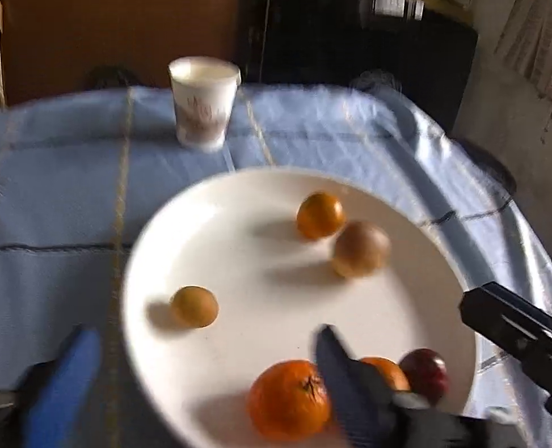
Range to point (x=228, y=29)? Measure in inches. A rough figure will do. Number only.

41

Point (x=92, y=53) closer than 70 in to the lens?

yes

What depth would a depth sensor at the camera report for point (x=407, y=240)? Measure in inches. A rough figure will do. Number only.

12

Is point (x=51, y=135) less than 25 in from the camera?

yes

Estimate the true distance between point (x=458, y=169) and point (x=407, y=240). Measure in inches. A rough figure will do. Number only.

10

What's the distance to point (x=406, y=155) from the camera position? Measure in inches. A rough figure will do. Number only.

18

